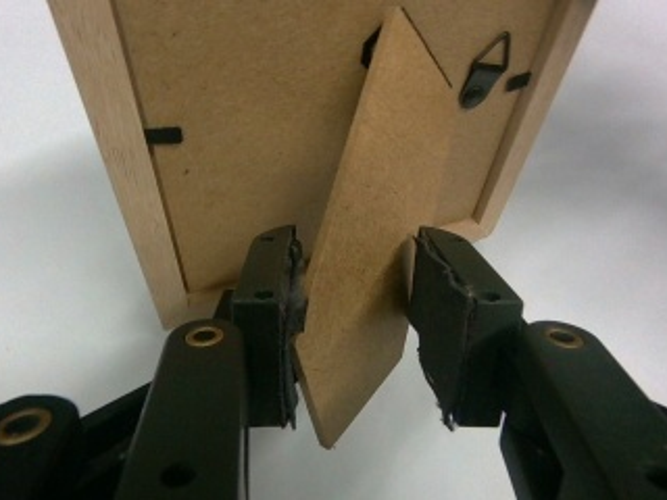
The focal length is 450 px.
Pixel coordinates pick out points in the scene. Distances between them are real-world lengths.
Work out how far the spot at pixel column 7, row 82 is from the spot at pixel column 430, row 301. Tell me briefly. Straight line: 20.7 cm.
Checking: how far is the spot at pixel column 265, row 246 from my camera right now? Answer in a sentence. The spot at pixel column 265, row 246 sits about 9.0 cm away.
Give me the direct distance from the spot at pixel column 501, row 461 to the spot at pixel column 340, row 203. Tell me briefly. It's about 10.6 cm.
